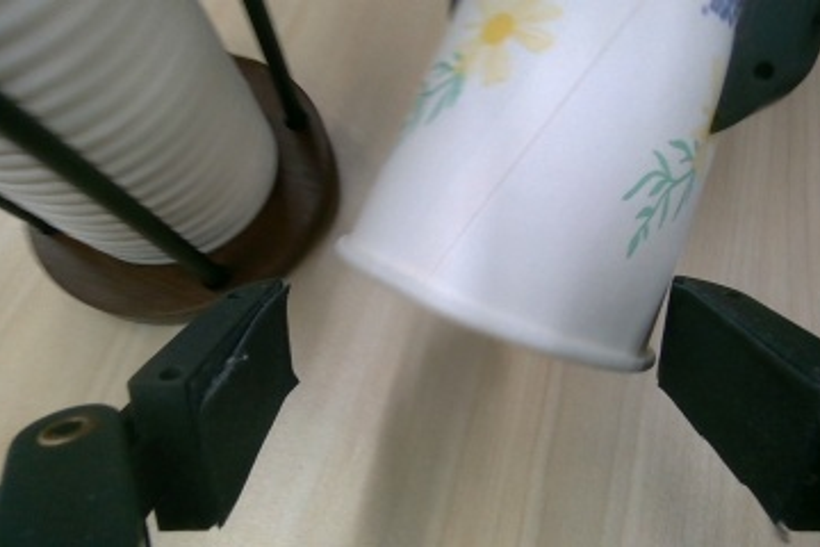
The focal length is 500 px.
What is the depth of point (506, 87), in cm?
7.7
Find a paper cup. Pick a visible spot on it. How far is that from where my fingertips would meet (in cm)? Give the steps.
Where the fingertips would meet: pixel (468, 306), depth ~ 11.4 cm
Paper cup: pixel (525, 222), depth ~ 7.4 cm
Ahead = object depth - fingertip depth = 7.4 - 11.4 = -4.0 cm
Right of the fingertips ~ 0.5 cm
Down from the fingertips ~ -1.5 cm
Straight-line distance = sqrt(ahead**2 + right**2 + down**2) = sqrt((-4.0)**2 + 0.5**2 + (-1.5)**2) = 4.3 cm
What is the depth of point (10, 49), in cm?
8.4
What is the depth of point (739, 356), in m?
0.064
